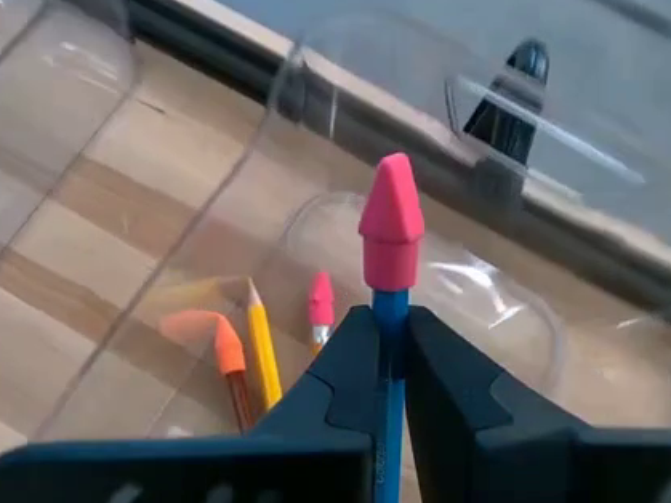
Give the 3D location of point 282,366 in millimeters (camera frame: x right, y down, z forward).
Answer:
(-24, 51, 236)

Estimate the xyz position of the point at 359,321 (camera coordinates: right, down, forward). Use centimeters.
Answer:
(0.4, 1.3, 9.7)

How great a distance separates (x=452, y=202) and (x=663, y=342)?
130 mm

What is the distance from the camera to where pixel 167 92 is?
0.276 m

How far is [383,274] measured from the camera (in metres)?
0.096

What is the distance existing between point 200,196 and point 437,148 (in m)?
0.123

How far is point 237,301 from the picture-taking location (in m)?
0.245

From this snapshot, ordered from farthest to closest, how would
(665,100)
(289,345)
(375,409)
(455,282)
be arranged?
(665,100) > (455,282) > (289,345) > (375,409)

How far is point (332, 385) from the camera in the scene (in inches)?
2.82

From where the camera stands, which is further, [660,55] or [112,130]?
[660,55]

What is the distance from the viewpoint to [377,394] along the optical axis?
0.228ft

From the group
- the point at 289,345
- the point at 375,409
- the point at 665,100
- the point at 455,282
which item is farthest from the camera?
the point at 665,100

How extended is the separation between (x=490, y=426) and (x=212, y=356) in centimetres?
19.2

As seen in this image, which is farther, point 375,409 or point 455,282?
point 455,282

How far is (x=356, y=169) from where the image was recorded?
0.274 metres

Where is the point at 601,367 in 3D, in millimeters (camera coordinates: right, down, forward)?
(132, 58, 255)

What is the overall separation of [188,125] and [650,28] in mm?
1966

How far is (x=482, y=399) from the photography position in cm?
6.7

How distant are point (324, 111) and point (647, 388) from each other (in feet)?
0.711

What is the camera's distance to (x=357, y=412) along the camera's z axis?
0.211 ft

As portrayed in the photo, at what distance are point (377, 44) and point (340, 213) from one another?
0.104 metres

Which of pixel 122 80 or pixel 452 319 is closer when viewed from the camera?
pixel 452 319

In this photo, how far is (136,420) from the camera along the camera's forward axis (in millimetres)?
224
